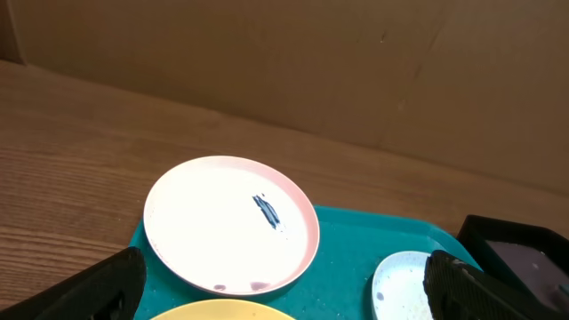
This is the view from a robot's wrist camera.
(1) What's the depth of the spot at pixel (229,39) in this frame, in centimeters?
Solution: 53.4cm.
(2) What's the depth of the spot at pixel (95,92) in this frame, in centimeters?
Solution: 52.2cm.
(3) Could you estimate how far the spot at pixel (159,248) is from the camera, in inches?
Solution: 10.2in.
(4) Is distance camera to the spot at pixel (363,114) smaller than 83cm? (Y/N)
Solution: Y.
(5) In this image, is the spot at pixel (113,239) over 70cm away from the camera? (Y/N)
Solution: N.
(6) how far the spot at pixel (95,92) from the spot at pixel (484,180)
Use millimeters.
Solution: 857mm.
